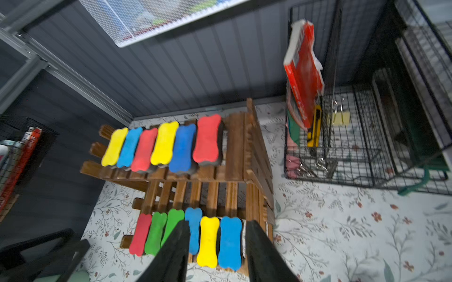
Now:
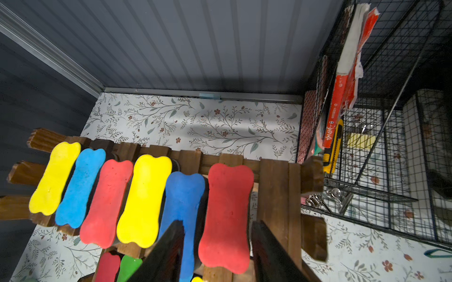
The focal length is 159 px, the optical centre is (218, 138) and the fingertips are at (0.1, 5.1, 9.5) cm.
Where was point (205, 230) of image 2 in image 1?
[196, 146]
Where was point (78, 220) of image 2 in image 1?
[129, 162]
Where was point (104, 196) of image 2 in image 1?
[143, 147]
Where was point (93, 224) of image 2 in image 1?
[137, 161]
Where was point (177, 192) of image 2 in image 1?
[181, 134]
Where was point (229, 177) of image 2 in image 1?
[209, 121]
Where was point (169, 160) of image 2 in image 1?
[177, 123]
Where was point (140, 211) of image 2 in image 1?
[162, 148]
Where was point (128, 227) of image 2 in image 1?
[156, 156]
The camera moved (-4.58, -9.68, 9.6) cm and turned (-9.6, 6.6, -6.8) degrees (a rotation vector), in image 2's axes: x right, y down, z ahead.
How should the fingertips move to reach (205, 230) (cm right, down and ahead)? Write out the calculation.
Same point in image 1: (196, 146)
Lens distortion: small
Corrected for the turn = (196, 146) rotated by (9.6, -6.6, 6.8) degrees = (178, 115)
Shift in y = 115 - 230 = -115 px
Pixels from centre = 115 - 138 = -23 px
Depth = (focal length * move down - pixels from centre * move ahead) / shift = (159 * (-9.68) - (-23) * 9.6) / (-115) = (-1539.12 - (-220.8)) / (-115) = -1318.32 / (-115) = 11.5 cm
Right of the camera: about -1.0 cm
Down from the camera: about 6.3 cm
From the fingertips = (right, down, depth) - fingertips = (-1.0, 6.3, 11.5) - (0.1, 5.1, 9.5) = (-1.1, 1.2, 2.0) cm
Is that point where the fingertips would close? no
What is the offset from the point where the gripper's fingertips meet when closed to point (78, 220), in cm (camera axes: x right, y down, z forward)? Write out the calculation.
Same point in image 1: (129, 162)
Lens distortion: small
Corrected for the turn = (129, 162) rotated by (9.6, -6.6, 6.8) degrees = (103, 123)
Shift in y = 123 - 220 = -97 px
Pixels from centre = 123 - 138 = -15 px
Depth = (focal length * move down - pixels from centre * move ahead) / shift = (159 * (-9.68) - (-15) * 9.6) / (-97) = (-1539.12 - (-144)) / (-97) = -1395.12 / (-97) = 14.4 cm
Right of the camera: about -12.7 cm
Down from the camera: about 7.0 cm
From the fingertips = (right, down, depth) - fingertips = (-12.7, 7.0, 14.4) - (0.1, 5.1, 9.5) = (-12.8, 1.9, 4.9) cm
Is that point where the fingertips would close? no
